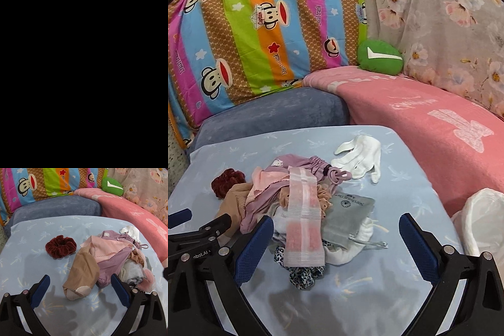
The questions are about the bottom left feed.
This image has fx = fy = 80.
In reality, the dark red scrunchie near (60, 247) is 7.9 cm wide.
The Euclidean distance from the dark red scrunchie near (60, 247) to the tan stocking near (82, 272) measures 8.7 cm.
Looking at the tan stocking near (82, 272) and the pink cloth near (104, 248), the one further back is the pink cloth.
